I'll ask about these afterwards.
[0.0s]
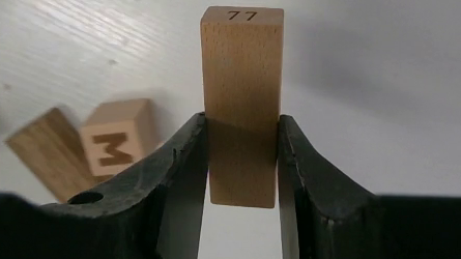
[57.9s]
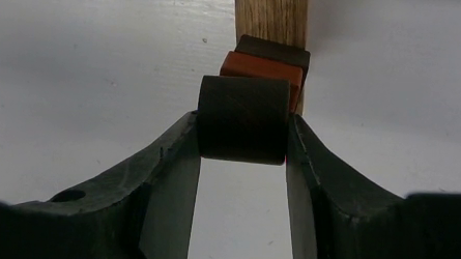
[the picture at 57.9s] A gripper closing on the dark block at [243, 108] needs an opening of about 3 cm.
